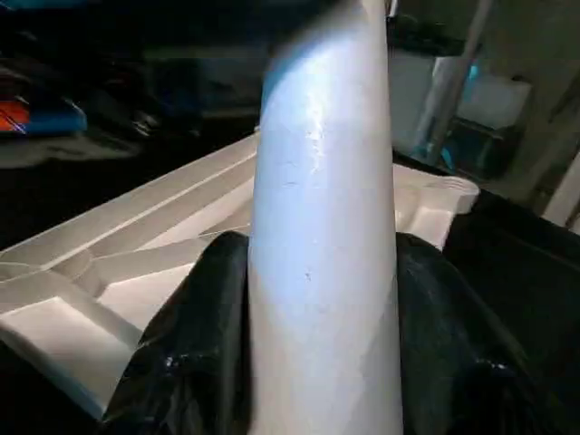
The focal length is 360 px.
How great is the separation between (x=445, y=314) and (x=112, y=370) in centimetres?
25.0

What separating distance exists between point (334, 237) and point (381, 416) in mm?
40

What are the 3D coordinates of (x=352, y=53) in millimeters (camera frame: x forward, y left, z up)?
(96, -17, 45)

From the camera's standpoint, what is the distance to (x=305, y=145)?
0.294 feet

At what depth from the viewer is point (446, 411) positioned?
0.06 m

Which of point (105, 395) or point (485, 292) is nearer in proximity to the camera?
point (105, 395)

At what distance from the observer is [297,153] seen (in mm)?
90

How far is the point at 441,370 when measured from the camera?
0.213ft

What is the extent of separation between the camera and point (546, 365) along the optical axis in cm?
31.8

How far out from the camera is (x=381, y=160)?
3.64 inches

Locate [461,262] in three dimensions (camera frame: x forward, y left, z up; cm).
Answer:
(43.5, -21.1, -5.3)

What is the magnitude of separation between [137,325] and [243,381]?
24.2 cm

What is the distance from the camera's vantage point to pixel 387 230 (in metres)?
0.09

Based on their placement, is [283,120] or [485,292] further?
[485,292]

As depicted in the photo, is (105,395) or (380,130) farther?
(105,395)

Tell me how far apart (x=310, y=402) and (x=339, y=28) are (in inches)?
3.70

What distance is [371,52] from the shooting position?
0.10 m

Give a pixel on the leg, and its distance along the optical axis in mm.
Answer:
(325, 254), 81 mm
